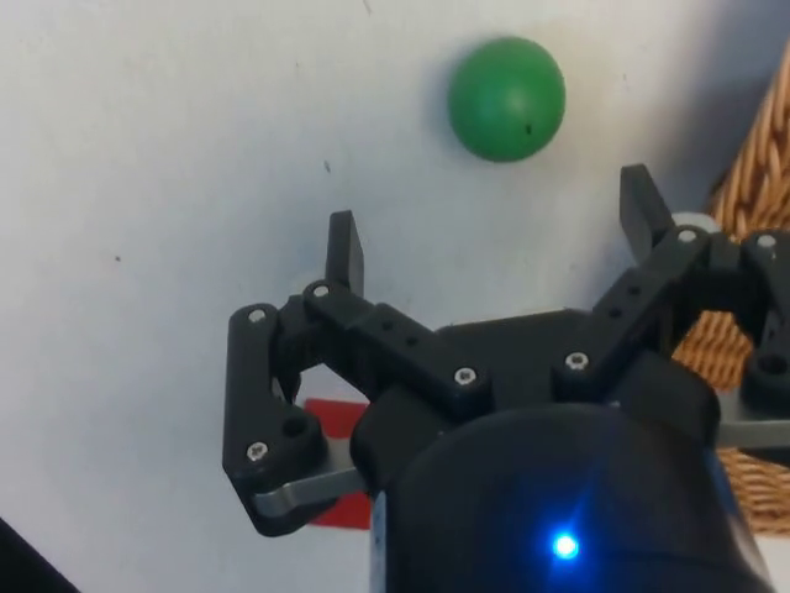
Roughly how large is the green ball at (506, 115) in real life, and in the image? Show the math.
Real size ≈ 4.2 cm
Opposite edges: (506, 38), (506, 161)
Size in pixels = 161 - 38 = 123 px
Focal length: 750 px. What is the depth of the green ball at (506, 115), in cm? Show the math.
Distance = focal length * real size / size in pixels = 750 * 4.2 / 123 = 25.6 cm
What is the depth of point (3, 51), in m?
0.292
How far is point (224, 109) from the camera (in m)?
0.306
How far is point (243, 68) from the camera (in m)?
0.295
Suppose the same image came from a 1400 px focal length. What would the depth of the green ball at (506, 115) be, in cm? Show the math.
Distance = focal length * real size / size in pixels = 1400 * 4.2 / 123 = 47.8 cm
